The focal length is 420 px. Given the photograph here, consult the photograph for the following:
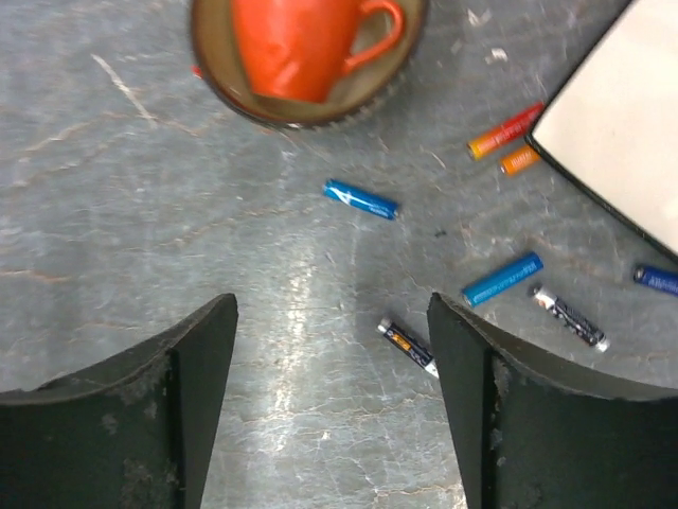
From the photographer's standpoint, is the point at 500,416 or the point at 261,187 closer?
the point at 500,416

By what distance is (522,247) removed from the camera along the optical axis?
8.65 inches

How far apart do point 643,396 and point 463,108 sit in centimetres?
19.5

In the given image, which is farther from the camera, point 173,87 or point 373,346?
point 173,87

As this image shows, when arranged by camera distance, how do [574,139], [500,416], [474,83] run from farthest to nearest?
[474,83]
[574,139]
[500,416]

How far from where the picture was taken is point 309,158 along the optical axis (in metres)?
0.244

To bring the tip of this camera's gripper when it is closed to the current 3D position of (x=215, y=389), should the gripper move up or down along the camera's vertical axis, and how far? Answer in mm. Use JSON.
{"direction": "down", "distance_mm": 23}

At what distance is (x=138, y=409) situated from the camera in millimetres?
77

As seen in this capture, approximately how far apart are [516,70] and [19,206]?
1.079ft

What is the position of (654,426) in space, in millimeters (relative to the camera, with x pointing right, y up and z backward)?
(36, -20, -47)

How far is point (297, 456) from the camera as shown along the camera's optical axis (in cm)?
24.0

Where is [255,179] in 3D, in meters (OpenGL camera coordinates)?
(-0.049, 0.045, -0.250)

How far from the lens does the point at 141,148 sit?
26.5cm

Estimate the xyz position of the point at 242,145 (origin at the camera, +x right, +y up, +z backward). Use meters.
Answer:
(-0.058, 0.067, -0.252)

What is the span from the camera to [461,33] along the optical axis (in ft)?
0.750

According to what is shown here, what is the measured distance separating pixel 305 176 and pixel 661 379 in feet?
0.704

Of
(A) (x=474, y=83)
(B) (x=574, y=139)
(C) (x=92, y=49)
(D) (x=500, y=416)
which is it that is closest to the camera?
(D) (x=500, y=416)

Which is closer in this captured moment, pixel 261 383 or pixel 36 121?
pixel 261 383

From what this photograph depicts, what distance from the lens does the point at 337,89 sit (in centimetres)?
20.7

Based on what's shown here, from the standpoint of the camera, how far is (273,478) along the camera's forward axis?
0.243 meters

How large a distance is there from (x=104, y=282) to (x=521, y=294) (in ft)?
0.836

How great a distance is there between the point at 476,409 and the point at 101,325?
25.0 centimetres

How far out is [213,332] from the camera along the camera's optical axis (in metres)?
0.125

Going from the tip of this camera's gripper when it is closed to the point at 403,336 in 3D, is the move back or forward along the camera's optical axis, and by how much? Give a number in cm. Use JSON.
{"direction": "forward", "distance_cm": 7.2}

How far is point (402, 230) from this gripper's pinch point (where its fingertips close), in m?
0.097

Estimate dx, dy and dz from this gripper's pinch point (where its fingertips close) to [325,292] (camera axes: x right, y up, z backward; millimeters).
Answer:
(-4, -3, -90)

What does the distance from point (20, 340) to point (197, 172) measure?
6.75 inches
